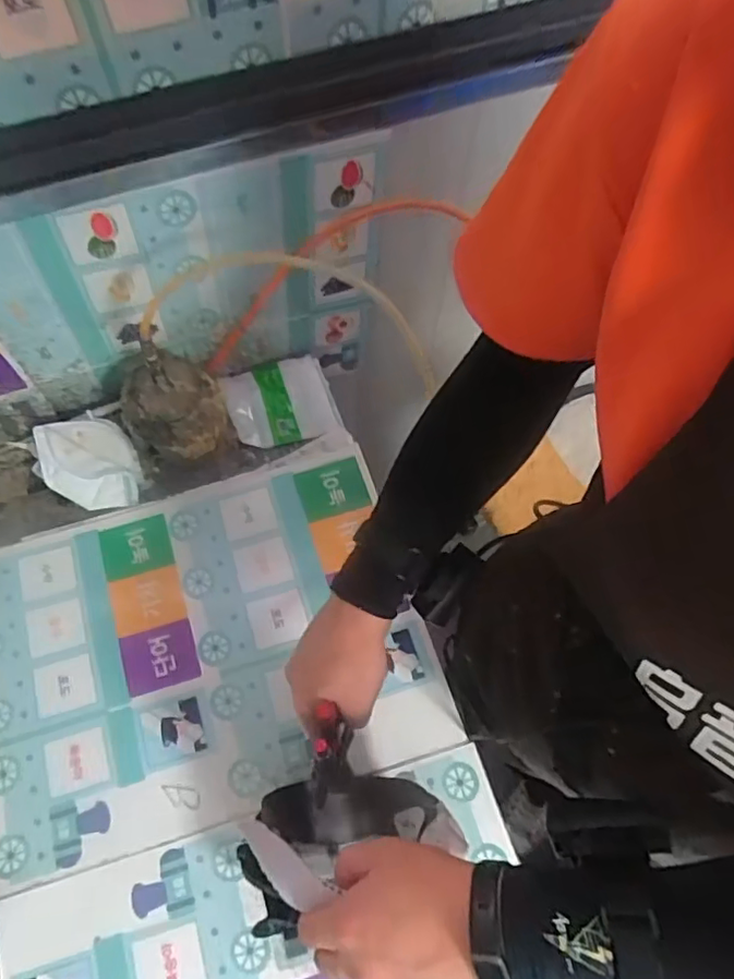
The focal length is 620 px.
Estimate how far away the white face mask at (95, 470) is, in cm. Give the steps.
Edge pixels: (35, 468), (142, 469)
Real span ~ 13.7 cm
Apparent span = sqrt((142 - 35)**2 + (469 - 468)**2) = 107 px
Depth = focal length * real span / apparent span = 620 * 13.7 / 107 = 79.4 cm
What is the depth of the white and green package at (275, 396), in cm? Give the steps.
Edge pixels: (230, 419), (330, 388)
Real span ~ 14.5 cm
Apparent span = sqrt((330 - 230)**2 + (419 - 388)**2) = 105 px
Depth = focal length * real span / apparent span = 620 * 14.5 / 105 = 85.6 cm
